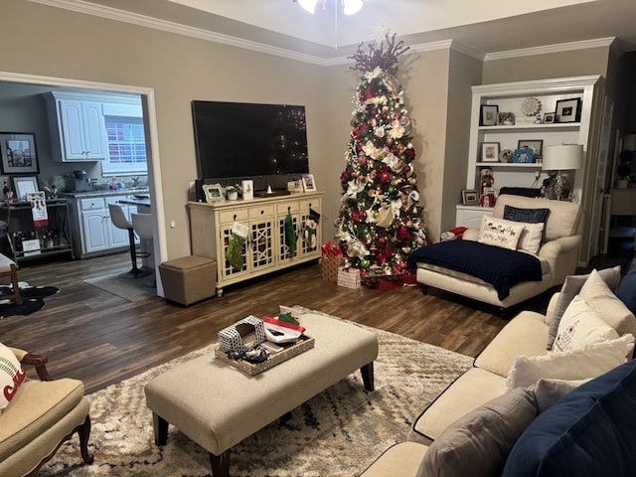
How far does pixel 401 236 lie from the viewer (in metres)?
5.04

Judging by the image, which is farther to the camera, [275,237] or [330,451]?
[275,237]

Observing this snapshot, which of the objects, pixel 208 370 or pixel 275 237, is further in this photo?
pixel 275 237

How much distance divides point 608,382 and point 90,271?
5922 mm

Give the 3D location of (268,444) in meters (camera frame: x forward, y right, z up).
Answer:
(2.41, -0.26, -1.10)

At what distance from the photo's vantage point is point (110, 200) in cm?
681

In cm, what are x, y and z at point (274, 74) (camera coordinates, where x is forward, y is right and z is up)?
(559, -53, 203)

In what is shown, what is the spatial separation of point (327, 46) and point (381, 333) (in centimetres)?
358

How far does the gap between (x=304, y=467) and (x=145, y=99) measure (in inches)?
143

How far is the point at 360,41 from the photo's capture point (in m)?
5.29

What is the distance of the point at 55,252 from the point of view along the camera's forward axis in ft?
21.1

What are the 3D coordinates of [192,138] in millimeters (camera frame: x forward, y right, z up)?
(4770, -1324, 1052)

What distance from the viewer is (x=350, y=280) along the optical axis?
5031 mm

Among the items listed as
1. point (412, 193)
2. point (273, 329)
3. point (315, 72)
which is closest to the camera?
point (273, 329)

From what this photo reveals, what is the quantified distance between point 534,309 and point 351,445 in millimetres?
2721

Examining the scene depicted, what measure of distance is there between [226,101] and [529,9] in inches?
123

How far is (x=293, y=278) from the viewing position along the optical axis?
17.8ft

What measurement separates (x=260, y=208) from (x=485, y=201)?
285 centimetres

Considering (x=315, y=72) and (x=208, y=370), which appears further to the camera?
(x=315, y=72)

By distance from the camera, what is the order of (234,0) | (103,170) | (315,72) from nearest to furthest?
(234,0) → (315,72) → (103,170)

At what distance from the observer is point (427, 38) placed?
502 cm

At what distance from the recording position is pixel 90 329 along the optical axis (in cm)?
394

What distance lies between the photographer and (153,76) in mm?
4371
